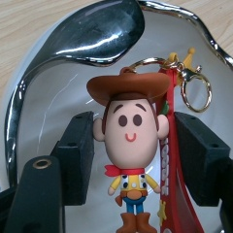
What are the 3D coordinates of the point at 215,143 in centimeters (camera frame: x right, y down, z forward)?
(3.5, 0.9, 7.5)

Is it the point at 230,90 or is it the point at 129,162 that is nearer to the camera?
the point at 129,162

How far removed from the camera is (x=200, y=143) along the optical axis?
0.08 meters

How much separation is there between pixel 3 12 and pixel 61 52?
0.22 metres

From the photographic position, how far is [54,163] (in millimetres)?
68

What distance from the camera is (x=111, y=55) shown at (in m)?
0.07

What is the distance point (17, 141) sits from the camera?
70mm

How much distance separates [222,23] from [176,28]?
0.20m

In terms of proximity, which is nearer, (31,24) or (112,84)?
(112,84)

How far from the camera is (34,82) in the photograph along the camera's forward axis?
0.242 feet

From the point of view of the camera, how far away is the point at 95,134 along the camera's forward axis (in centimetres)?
10.0

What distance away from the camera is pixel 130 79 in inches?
3.38

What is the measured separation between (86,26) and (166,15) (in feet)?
0.18

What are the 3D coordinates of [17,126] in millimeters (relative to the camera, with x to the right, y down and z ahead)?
(-33, 3, 70)

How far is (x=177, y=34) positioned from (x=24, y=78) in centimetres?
9.2

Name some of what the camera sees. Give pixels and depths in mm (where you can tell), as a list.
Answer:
- red strap [169, 160]: 97 mm
- gold clasp ring [197, 92]

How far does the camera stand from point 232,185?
66 mm

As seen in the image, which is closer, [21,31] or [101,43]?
[101,43]
